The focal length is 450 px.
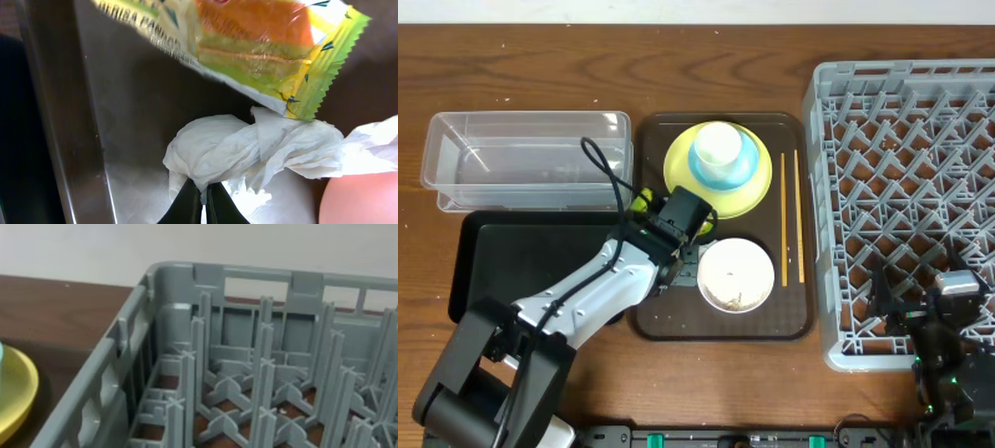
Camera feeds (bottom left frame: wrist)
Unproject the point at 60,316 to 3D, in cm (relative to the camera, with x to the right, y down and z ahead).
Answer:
(-16.7, -2.3, 55.0)

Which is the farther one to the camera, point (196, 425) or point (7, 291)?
point (7, 291)

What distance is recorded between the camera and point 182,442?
273 mm

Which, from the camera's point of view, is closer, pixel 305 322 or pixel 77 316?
pixel 305 322

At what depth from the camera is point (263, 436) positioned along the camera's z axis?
270mm

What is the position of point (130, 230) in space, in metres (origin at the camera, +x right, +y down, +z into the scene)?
(-0.090, -0.138, 0.602)

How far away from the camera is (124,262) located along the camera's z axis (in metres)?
0.62

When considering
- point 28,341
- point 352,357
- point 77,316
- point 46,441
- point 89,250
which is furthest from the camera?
point 89,250

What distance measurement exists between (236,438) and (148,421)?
75 millimetres

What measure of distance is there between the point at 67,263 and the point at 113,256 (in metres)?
0.07

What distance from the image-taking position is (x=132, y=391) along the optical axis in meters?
0.35

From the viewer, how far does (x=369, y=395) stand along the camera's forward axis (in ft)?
1.32

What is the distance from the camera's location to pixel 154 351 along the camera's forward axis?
1.410 ft

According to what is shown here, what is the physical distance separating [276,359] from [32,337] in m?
0.27

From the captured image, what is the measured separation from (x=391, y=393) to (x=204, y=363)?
6.45 inches

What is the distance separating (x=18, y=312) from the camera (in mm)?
555

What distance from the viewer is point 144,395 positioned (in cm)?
38.7

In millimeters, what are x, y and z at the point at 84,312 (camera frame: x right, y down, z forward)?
(-140, -28, 560)

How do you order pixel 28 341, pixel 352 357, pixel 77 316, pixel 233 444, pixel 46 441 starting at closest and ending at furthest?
pixel 46 441 < pixel 233 444 < pixel 352 357 < pixel 28 341 < pixel 77 316

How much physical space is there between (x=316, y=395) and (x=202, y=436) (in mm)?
125

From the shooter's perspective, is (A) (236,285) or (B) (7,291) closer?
(A) (236,285)

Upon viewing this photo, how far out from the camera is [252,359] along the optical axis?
0.44 metres

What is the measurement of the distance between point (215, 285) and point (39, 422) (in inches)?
7.95
